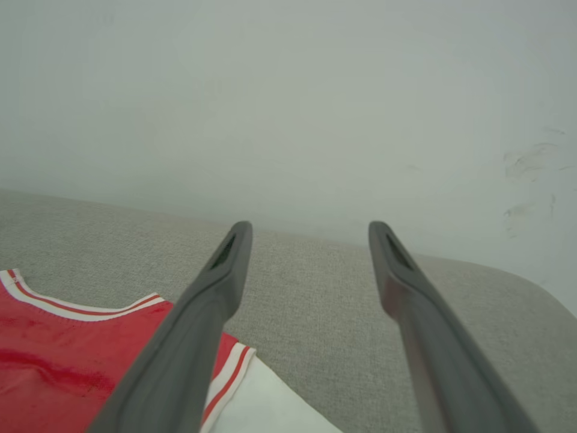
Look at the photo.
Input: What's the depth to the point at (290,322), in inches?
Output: 10.0 inches
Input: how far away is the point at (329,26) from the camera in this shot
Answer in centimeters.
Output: 42.9 centimeters
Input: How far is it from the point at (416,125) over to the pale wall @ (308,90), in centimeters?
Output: 18.8 centimeters
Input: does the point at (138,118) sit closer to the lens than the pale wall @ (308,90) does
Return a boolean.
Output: false
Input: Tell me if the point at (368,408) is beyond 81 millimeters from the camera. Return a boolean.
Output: true
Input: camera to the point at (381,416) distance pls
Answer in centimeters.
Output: 19.2 centimeters
